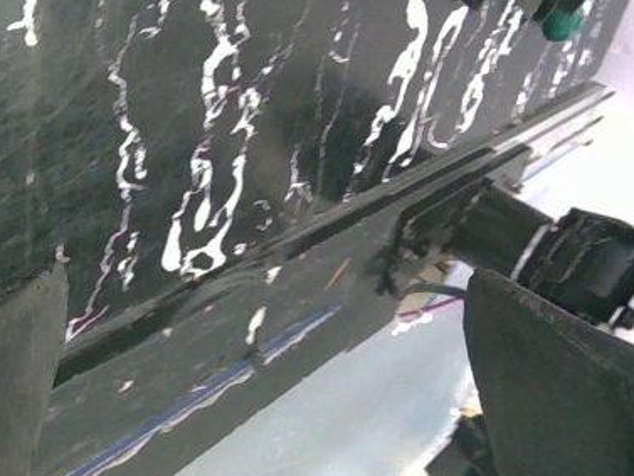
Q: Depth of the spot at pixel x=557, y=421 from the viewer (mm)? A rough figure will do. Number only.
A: 103
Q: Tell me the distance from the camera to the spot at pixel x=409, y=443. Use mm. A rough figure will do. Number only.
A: 885
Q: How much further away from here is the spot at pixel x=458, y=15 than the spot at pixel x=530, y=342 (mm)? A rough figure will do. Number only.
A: 280
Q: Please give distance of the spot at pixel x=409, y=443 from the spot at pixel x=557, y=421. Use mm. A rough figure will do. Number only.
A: 815
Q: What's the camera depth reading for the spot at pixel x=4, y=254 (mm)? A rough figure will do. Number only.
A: 227
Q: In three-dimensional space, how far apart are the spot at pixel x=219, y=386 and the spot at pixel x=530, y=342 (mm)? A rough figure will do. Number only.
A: 305
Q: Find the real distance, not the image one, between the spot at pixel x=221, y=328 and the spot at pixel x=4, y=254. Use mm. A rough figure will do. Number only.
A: 159
